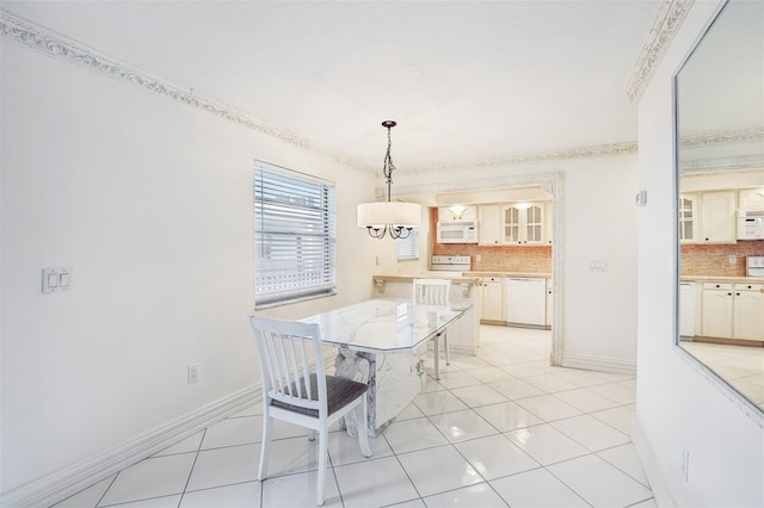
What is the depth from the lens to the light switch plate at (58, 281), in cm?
176.5
